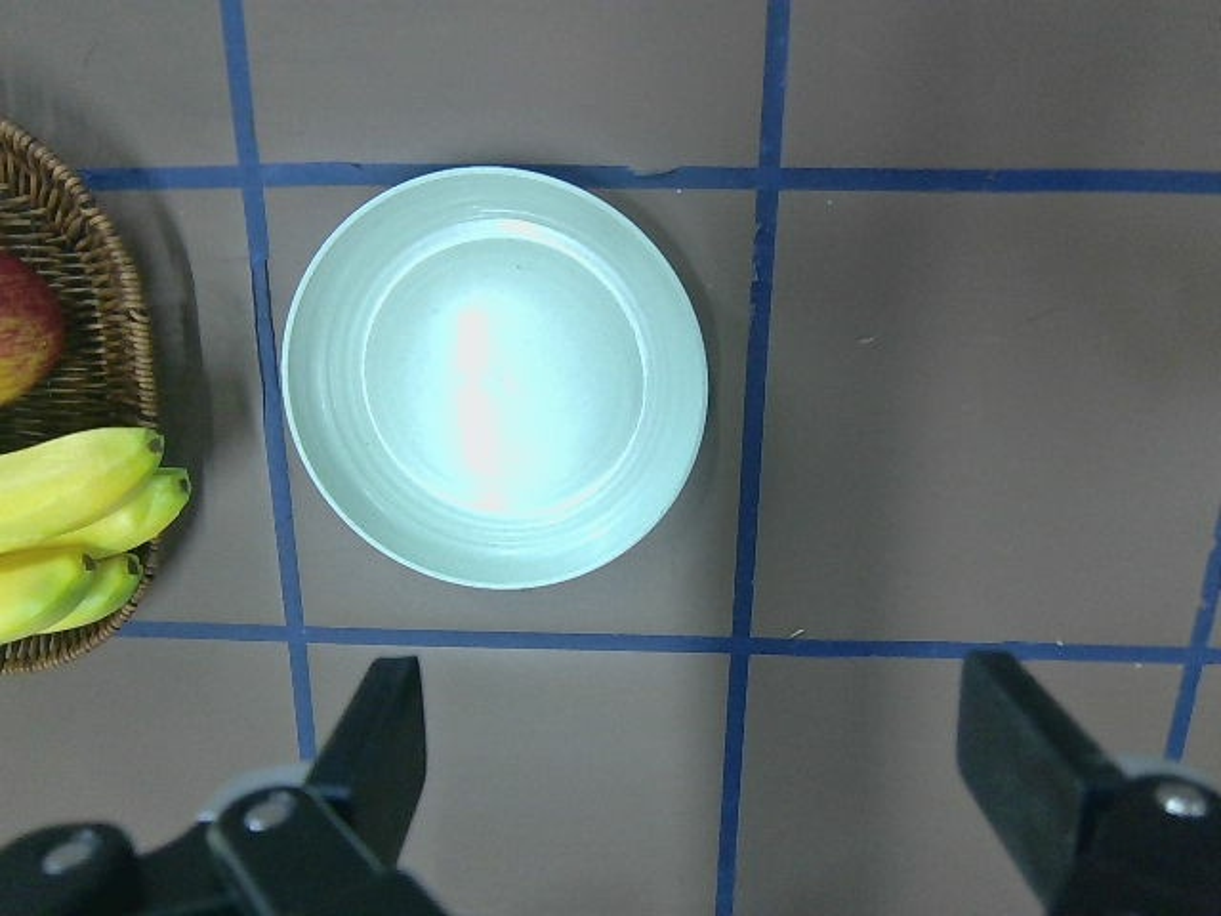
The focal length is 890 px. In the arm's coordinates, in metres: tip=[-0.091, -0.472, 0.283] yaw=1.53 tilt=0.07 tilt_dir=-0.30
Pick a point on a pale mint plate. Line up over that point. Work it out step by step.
Pale mint plate: at (493, 371)
Spot straight below the gripper: (672, 383)
Error right in the image ≈ -0.085 m
Error up in the image ≈ 0.006 m
Image right, in the arm's axes = (cos(yaw), sin(yaw)) = (cos(1.53), sin(1.53)) = (0.041, 0.999)
Image up, in the arm's axes = (-sin(yaw), cos(yaw)) = (-0.999, 0.041)
Move = error right × image right + error up × image up = -0.085 × (0.041, 0.999) + 0.006 × (-0.999, 0.041) = (-0.009, -0.085) m
Goal = tip + move = (-0.091, -0.472) + (-0.009, -0.085) = (-0.100, -0.557) m
Length of the move = √((-0.009)² + (-0.085)²) = 0.085 m
Lined up before moving (within 0.02 m)? 0.085 ≥ 0.02, so no
